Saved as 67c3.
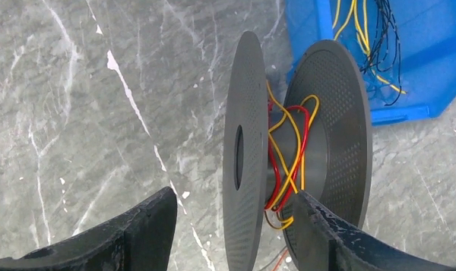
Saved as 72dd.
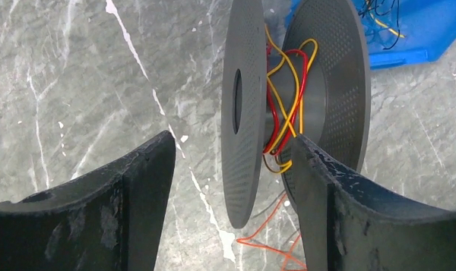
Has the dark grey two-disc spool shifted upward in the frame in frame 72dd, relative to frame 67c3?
yes
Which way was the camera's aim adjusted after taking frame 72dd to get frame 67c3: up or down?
up
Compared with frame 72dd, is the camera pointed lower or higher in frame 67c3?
higher
